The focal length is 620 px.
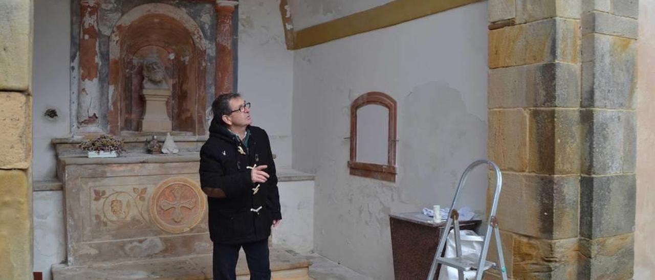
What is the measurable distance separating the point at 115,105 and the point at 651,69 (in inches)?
206

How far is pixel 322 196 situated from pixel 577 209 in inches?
133

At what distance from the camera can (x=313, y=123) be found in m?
7.06

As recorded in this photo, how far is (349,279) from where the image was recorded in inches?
233

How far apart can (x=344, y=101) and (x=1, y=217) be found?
13.8ft

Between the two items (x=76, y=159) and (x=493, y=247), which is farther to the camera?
(x=76, y=159)

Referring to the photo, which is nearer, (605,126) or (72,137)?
(605,126)

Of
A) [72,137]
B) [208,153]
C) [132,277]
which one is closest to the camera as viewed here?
[208,153]

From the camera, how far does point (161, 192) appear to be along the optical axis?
5.85 meters

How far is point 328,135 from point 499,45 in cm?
290

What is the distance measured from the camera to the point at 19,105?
101 inches

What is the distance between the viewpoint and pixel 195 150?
276 inches

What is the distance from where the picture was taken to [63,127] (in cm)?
650

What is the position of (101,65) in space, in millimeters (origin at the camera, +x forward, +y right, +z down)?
(6715, -2440, -808)

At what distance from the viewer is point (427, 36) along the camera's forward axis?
5.15 metres

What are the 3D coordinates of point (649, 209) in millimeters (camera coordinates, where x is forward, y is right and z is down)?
(4457, 2300, 500)

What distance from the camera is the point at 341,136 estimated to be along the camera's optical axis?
6449 mm

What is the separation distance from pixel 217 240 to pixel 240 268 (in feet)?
5.18

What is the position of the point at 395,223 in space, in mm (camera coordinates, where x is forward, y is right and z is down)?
(4699, 515, 631)

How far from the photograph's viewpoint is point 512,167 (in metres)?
3.98

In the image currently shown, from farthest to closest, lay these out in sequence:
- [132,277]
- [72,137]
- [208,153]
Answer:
[72,137] > [132,277] > [208,153]

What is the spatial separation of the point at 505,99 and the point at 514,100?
0.08m
